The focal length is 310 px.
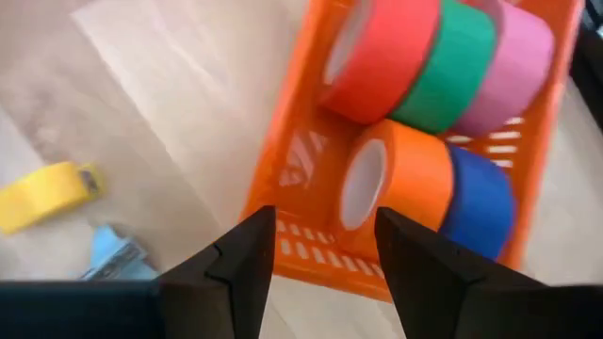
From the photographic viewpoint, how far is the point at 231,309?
0.200 ft

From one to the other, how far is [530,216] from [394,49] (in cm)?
9.1

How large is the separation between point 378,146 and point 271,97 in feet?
0.216

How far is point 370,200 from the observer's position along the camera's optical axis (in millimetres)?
126

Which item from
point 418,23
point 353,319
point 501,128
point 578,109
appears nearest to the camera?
point 418,23

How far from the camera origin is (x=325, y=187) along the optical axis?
165 millimetres

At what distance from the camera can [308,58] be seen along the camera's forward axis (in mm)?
115

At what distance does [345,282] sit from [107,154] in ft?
0.409

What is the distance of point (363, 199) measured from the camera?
0.133m

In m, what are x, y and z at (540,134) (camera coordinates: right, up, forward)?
(0.103, 0.015, 0.130)

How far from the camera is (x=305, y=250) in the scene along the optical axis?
12.7 cm

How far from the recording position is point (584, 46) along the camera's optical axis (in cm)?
18.9

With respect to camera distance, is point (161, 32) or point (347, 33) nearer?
point (347, 33)

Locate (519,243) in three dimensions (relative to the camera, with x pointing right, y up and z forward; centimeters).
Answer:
(9.2, -3.1, 12.7)

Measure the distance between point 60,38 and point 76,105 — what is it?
0.033 m

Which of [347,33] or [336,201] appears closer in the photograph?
[347,33]

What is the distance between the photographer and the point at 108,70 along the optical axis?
148 mm
